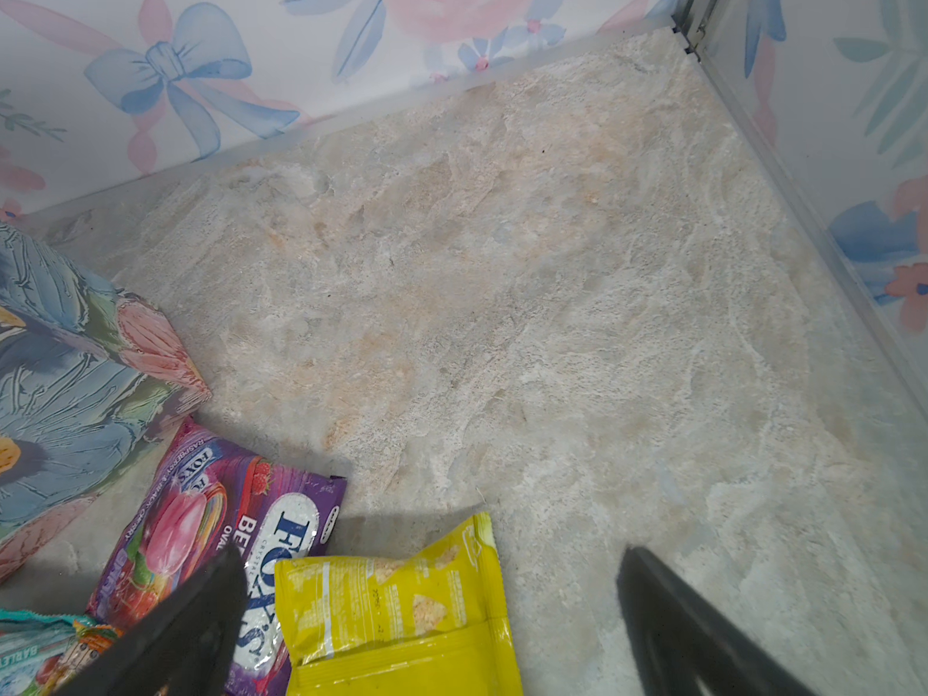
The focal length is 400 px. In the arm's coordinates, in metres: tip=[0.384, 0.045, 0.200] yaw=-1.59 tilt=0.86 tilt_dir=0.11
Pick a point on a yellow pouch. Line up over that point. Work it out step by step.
Yellow pouch: pixel (388, 626)
Spot straight below the gripper: (471, 535)
Offset right in the image ≈ -0.047 m
Offset up in the image ≈ -0.043 m
Image right, in the arm's axes = (cos(yaw), sin(yaw)) = (cos(-1.59), sin(-1.59)) = (-0.019, -1.000)
Image up, in the arm's axes = (-sin(yaw), cos(yaw)) = (1.000, -0.019)
Move = offset right × image right + offset up × image up = -0.047 × (-0.019, -1.000) + (-0.043) × (1.000, -0.019) = (-0.042, 0.048) m
Target = tip + move = (0.384, 0.045) + (-0.042, 0.048) = (0.342, 0.093) m
Length of the move = √((-0.042)² + 0.048²) = 0.064 m
Already lined up (within 0.02 m)? 0.064 ≥ 0.02, so no
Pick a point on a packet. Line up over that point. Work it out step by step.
Packet: pixel (223, 496)
Spot straight below the gripper: (471, 535)
Offset right in the image ≈ -0.166 m
Offset up in the image ≈ 0.024 m
Image right, in the arm's axes = (cos(yaw), sin(yaw)) = (cos(-1.59), sin(-1.59)) = (-0.019, -1.000)
Image up, in the arm's axes = (-sin(yaw), cos(yaw)) = (1.000, -0.019)
Move = offset right × image right + offset up × image up = -0.166 × (-0.019, -1.000) + 0.024 × (1.000, -0.019) = (0.027, 0.166) m
Target = tip + move = (0.384, 0.045) + (0.027, 0.166) = (0.411, 0.211) m
Length of the move = √(0.027² + 0.166²) = 0.168 m
Already lined up (within 0.02 m)? 0.168 ≥ 0.02, so no
